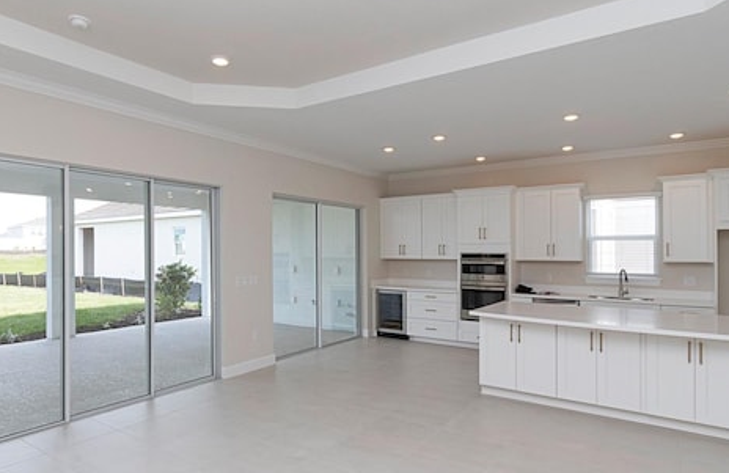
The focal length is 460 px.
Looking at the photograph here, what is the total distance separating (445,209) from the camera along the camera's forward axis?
7.43 meters

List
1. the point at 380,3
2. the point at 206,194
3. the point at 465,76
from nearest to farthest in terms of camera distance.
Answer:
the point at 380,3, the point at 465,76, the point at 206,194

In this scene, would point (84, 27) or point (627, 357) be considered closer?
point (84, 27)

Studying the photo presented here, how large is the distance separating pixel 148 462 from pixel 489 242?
17.3 ft

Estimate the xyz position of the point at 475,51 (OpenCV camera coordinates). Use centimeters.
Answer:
(81, -137, 349)

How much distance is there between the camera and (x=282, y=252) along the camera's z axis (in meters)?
6.22

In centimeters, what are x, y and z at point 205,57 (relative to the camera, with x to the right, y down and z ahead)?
(-129, -144, 370)

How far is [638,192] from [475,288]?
249 cm

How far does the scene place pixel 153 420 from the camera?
3.80 m

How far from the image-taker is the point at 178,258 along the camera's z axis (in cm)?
484

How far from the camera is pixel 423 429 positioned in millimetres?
3654

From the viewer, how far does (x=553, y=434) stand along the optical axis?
3602 mm

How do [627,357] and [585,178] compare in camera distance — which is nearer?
[627,357]

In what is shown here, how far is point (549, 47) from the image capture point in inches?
127

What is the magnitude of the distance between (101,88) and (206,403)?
2.96 m

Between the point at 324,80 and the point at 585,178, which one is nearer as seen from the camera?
the point at 324,80

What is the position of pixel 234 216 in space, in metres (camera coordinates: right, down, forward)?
(-1.53, -0.23, 5.30)

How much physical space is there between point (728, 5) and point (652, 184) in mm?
3936

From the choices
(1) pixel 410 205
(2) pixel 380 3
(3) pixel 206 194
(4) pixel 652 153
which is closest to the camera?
(2) pixel 380 3

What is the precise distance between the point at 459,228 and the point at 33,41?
5.58 metres

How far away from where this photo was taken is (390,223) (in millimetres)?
7940

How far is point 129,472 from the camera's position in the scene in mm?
2875

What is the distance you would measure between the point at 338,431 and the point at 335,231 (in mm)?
3975
